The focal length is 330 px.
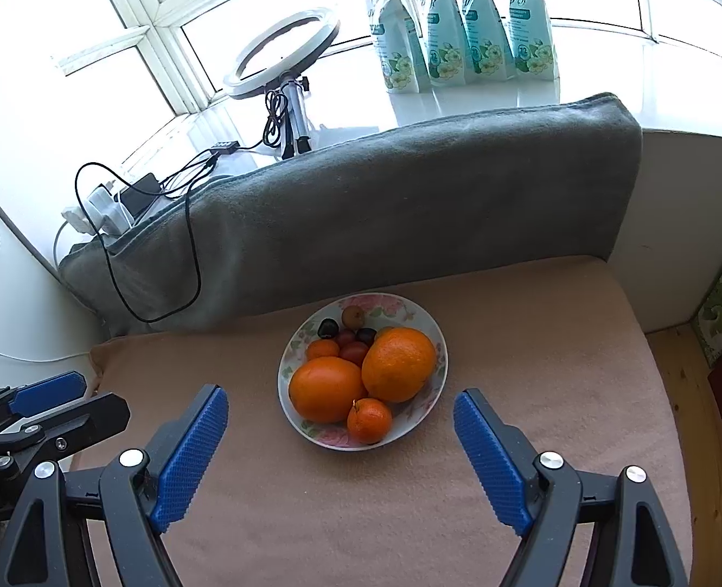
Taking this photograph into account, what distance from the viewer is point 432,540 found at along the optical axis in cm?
21.8

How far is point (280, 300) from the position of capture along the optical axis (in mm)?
395

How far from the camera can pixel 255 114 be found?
1.777 ft

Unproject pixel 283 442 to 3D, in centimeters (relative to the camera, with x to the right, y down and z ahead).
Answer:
(-7.9, 15.6, 31.9)

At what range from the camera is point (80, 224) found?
33.8cm

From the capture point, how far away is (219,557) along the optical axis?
9.49 inches

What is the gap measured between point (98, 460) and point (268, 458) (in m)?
0.33

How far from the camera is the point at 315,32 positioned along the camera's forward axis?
0.40m

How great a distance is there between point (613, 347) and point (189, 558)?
0.51 metres

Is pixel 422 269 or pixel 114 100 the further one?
pixel 114 100

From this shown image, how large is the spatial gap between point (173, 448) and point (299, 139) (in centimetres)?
29.4

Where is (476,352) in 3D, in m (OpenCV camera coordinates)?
(0.117, 0.059, 0.321)

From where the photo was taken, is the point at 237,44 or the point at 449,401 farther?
the point at 237,44

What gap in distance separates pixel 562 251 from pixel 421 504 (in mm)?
307

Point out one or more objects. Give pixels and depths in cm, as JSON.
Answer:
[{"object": "floral plate", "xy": [437, 388], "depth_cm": 28.5}]

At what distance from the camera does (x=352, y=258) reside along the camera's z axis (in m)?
0.35

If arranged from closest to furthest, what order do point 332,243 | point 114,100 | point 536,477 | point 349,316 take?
point 536,477
point 332,243
point 349,316
point 114,100

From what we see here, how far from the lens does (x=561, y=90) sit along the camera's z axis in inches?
11.50
